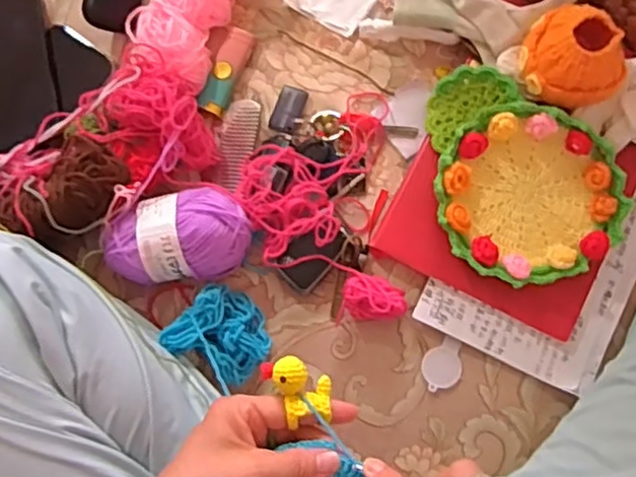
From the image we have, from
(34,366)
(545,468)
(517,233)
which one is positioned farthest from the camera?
(517,233)

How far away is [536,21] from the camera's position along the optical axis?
1.696ft

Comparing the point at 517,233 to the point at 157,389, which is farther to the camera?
the point at 517,233

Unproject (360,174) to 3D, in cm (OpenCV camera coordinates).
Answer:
(3.7, -5.6, 55.8)

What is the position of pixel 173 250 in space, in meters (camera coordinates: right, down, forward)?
(-0.112, 0.009, 0.506)

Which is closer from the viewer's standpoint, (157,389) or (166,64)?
(157,389)

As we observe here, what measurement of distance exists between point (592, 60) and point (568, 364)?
0.239m

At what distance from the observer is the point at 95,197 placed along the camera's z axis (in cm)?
50.0

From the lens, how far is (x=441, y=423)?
527 millimetres

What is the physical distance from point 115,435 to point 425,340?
252mm

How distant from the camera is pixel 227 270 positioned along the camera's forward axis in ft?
1.743

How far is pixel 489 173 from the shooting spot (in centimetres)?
53.2

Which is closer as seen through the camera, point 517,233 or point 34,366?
point 34,366

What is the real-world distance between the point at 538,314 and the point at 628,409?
10.0 cm

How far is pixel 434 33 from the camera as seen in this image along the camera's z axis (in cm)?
55.9

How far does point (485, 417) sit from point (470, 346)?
58mm

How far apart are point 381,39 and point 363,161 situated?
11.3 cm

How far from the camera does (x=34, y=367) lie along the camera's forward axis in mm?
422

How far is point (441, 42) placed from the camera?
0.571 metres

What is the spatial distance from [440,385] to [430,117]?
0.733 feet

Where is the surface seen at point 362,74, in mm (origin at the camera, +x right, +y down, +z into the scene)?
(40, -145, 575)

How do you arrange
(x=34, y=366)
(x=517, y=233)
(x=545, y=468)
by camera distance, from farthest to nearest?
1. (x=517, y=233)
2. (x=545, y=468)
3. (x=34, y=366)

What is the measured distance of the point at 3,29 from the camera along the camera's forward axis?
0.588 metres
